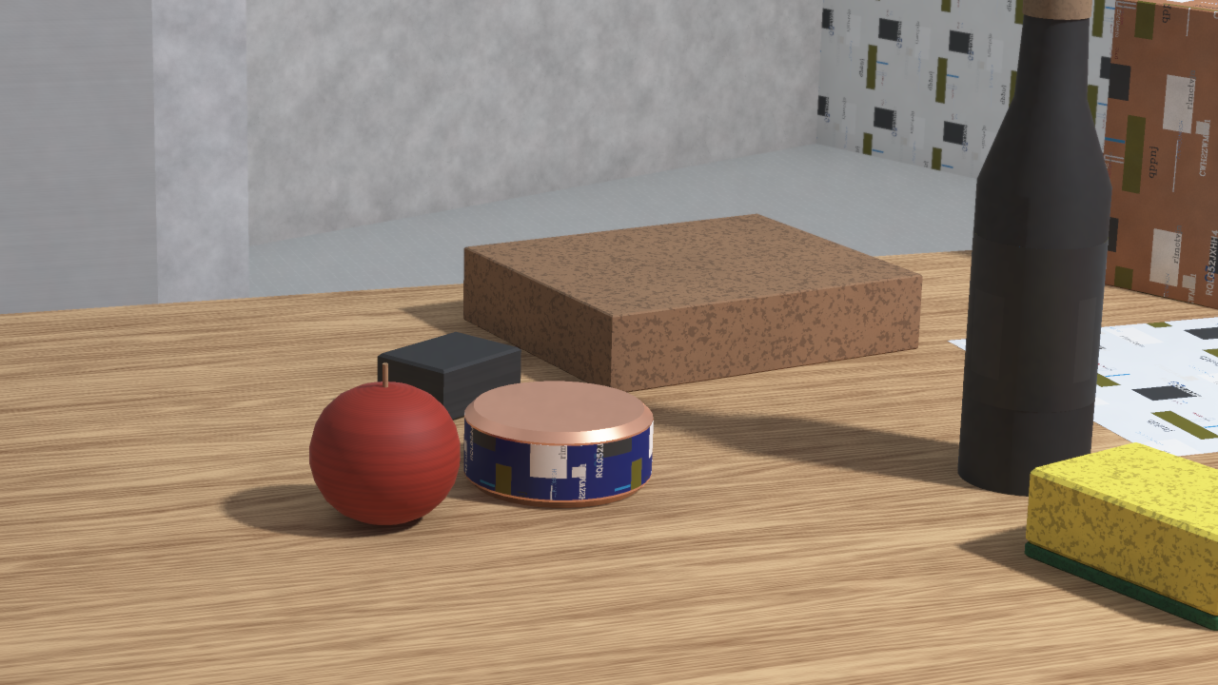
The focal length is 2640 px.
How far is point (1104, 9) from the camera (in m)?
5.166
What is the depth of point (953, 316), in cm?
148.9
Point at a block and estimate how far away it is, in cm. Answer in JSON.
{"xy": [454, 368], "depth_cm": 127.0}
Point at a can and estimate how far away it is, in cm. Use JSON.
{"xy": [558, 443], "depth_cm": 114.9}
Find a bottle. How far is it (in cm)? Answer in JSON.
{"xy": [1037, 264], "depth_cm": 116.3}
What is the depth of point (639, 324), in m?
1.323
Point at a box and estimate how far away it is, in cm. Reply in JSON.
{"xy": [690, 301], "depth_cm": 134.5}
